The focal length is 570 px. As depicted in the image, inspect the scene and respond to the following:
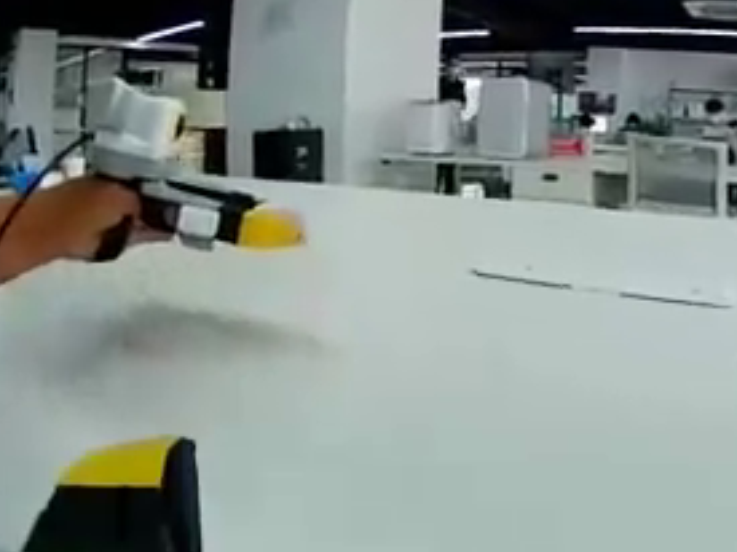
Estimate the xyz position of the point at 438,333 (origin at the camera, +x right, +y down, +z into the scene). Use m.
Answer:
(0.058, 0.049, 0.475)

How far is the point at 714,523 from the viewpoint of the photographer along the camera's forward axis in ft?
0.67

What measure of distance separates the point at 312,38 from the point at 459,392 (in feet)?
10.30

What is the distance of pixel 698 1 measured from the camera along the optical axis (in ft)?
14.20

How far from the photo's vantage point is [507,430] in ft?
1.03

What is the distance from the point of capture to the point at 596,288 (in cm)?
57.4

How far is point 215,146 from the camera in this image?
151.77 inches

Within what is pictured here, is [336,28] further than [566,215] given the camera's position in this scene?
Yes

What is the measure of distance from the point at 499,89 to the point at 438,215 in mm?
1788

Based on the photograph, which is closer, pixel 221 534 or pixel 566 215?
pixel 221 534

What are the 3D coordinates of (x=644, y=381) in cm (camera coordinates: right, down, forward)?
(18.9, 7.9, 35.8)

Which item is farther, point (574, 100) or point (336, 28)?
point (574, 100)

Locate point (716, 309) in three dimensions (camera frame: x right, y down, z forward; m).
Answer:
(0.340, 0.042, 0.484)

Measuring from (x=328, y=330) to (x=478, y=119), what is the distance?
244.0cm

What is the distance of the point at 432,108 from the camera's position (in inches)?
113.95

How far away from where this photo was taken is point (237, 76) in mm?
3511

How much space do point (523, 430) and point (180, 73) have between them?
266.83 inches

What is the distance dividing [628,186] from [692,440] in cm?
224.6

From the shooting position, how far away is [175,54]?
618.5 centimetres

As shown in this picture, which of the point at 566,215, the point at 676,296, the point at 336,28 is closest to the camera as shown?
the point at 676,296

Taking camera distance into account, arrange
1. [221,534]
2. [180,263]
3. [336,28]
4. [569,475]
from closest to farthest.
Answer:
[221,534] → [569,475] → [180,263] → [336,28]

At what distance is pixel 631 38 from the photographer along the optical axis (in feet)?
15.87

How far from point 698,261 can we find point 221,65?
371.9 cm
